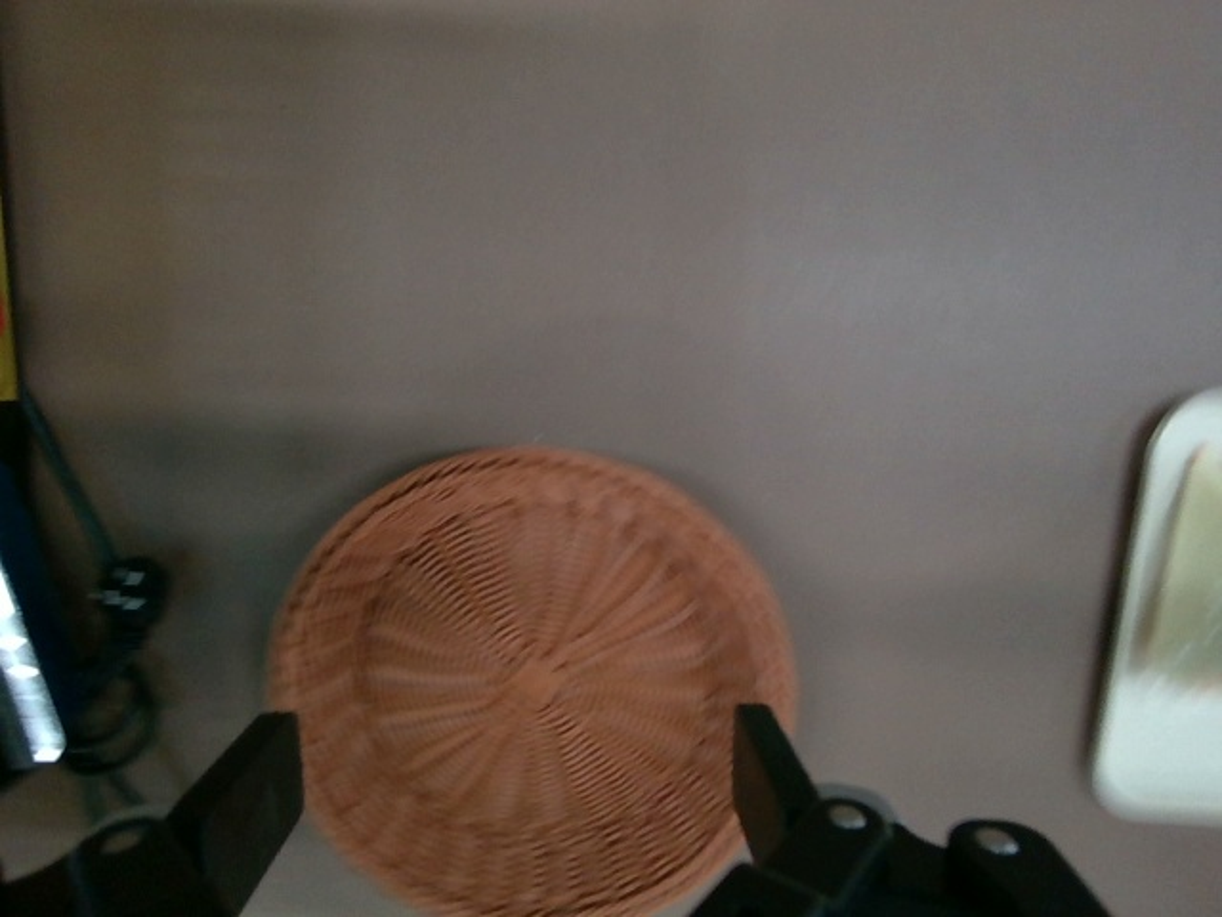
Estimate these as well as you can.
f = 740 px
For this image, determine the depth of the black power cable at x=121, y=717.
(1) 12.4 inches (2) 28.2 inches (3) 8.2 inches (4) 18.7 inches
4
